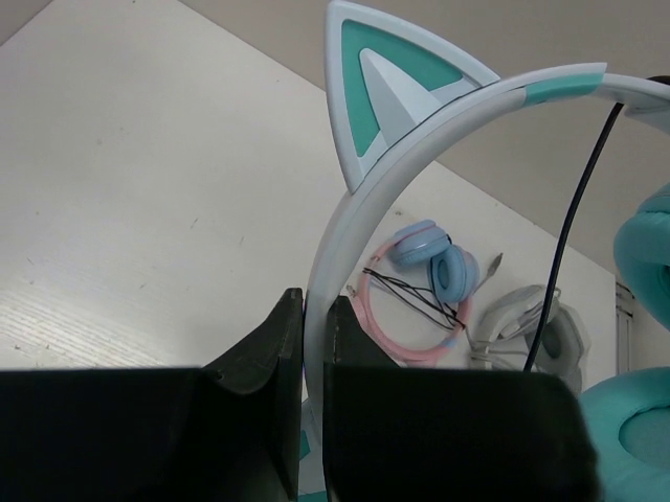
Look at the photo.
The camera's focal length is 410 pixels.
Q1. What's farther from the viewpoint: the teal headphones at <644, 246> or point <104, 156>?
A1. Point <104, 156>.

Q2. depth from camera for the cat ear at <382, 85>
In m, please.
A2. 0.122m.

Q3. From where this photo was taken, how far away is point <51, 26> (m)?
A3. 0.534m.

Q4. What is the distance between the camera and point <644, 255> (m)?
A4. 0.154m.

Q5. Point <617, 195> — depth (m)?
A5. 0.676m.

